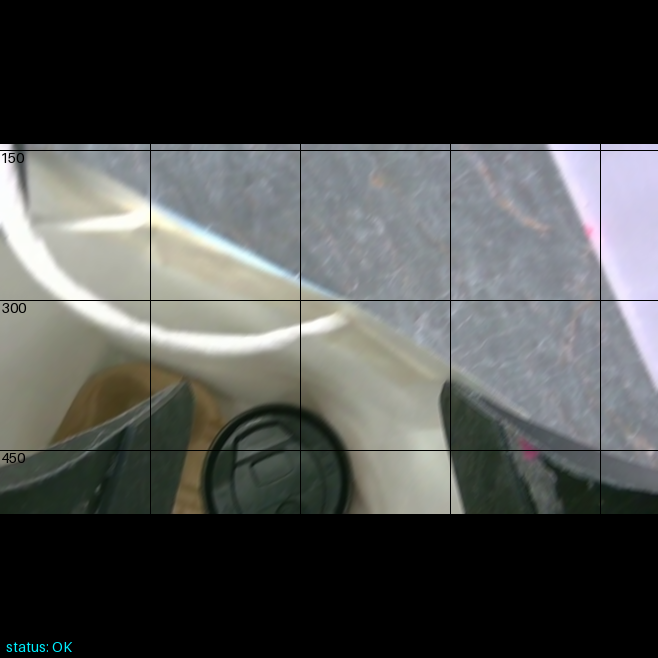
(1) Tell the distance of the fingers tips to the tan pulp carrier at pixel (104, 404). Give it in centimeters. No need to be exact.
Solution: Approximately 23 centimeters
